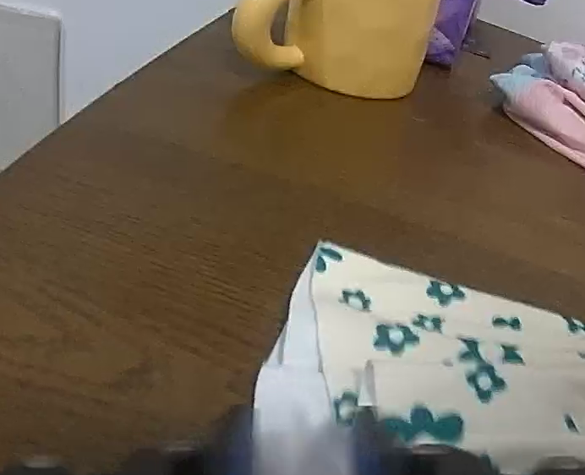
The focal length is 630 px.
Depth-wise, how much farther is point <259, 147> than point <456, 262>, in inches? Leave out the unit.
Answer: 1.9
camera distance: point <407, 290> less than point <58, 105>? Reply YES or NO.
Answer: YES
Distance from point <407, 290> to point <153, 146>, in inches? Leave out the unit.
Answer: 5.8
What's the distance between point <58, 105> and point <456, 262>, in inches? Leave out the unit.
Answer: 31.7
Would point <456, 177> be farther from the viewpoint than point <56, 40>? Reply YES or NO.
Answer: NO
Estimate the distance from the camera to point <153, 146>. In inches, please. Leave out the unit.
Answer: 12.1
Now find how far point <456, 177> is from point <259, 147>. In inches, please. Leave out the unit.
Answer: 4.3
